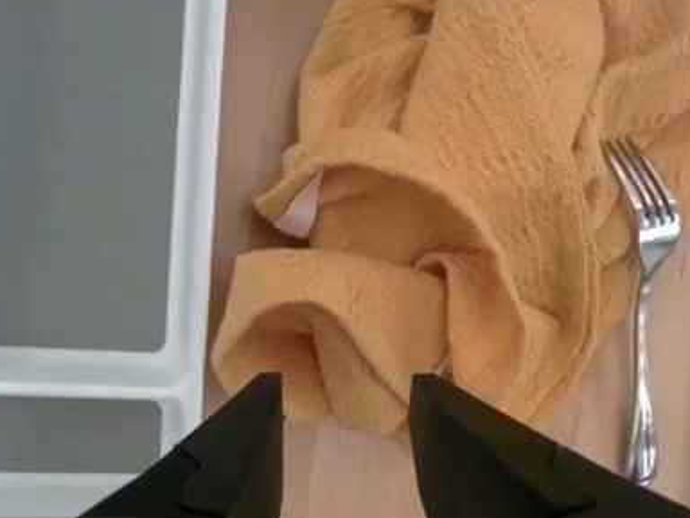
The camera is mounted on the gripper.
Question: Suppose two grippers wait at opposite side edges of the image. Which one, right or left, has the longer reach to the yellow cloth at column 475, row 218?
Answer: left

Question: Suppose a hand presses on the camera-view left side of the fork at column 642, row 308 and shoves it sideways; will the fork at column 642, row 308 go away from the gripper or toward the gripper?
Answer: away from the gripper

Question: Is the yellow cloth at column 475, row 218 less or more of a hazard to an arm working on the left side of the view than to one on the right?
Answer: less

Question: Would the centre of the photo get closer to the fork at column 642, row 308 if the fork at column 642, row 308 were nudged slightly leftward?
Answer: yes

